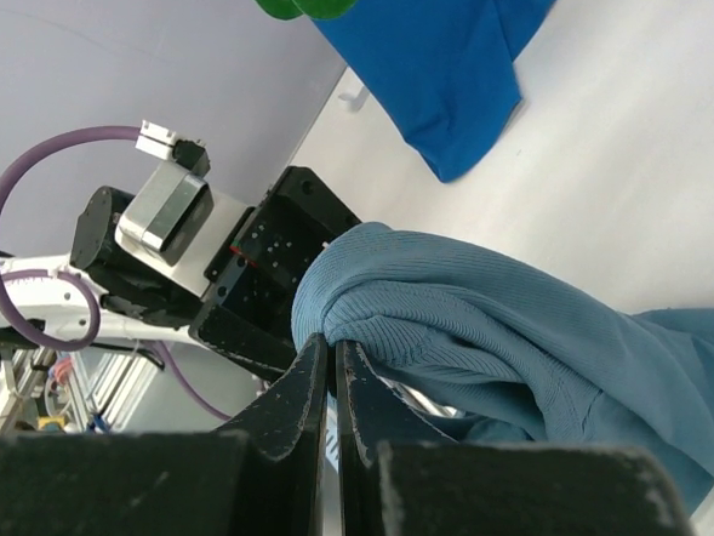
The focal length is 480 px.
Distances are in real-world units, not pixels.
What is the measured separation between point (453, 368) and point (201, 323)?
0.14 metres

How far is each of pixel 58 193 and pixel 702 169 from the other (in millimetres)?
783

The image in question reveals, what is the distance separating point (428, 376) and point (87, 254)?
0.776ft

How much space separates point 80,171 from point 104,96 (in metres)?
0.12

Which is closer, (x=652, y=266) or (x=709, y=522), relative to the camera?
(x=709, y=522)

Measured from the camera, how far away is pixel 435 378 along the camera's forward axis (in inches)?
6.11

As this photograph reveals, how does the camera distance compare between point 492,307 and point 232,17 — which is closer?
point 492,307

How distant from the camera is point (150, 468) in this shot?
32 millimetres

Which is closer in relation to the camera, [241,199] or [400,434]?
[400,434]

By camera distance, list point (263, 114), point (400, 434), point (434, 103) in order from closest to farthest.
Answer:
point (400, 434)
point (434, 103)
point (263, 114)

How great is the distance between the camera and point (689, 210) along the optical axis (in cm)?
42.4

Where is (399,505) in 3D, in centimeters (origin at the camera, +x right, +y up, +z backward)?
(0.3, -1.6, -3.1)

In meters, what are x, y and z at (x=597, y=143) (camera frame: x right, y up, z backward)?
(0.245, 0.127, -0.488)

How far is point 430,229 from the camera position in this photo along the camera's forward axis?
58.9 cm

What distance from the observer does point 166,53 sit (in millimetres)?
669

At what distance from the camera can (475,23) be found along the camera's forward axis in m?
0.58

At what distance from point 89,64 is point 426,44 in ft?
1.44

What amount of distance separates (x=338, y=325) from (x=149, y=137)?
158 millimetres

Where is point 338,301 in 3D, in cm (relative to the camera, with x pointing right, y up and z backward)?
(-0.6, -1.0, -14.6)

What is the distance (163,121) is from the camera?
715 millimetres

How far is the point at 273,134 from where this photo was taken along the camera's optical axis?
0.84 metres

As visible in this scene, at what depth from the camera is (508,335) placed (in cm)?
16.4

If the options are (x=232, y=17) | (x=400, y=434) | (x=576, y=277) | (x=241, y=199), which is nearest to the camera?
(x=400, y=434)
